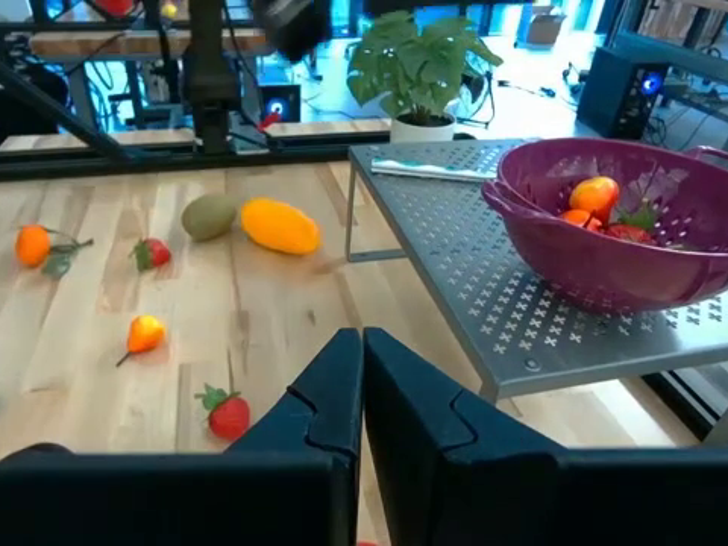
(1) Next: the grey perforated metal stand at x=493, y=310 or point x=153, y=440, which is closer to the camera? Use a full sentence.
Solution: Of the grey perforated metal stand at x=493, y=310 and point x=153, y=440, nearest the camera position is the grey perforated metal stand at x=493, y=310.
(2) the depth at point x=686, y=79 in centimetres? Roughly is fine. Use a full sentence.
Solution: Relative to the camera, point x=686, y=79 sits at a depth of 325 cm.
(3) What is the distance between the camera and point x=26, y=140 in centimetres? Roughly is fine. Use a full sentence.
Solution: From the lens, point x=26, y=140 is about 79 cm away.
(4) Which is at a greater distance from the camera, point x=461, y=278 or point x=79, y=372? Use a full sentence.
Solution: Comparing how far point x=461, y=278 and point x=79, y=372 are from the camera, the farther is point x=79, y=372.
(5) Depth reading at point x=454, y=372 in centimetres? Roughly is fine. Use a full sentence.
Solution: Point x=454, y=372 is at a depth of 45 cm.
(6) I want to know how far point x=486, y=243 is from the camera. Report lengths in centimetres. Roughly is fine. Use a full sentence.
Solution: The estimated depth of point x=486, y=243 from the camera is 37 cm.
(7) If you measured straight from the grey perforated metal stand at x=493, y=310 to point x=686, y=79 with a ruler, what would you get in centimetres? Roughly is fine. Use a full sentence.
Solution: The 3D distance between the grey perforated metal stand at x=493, y=310 and point x=686, y=79 comes to 374 cm.
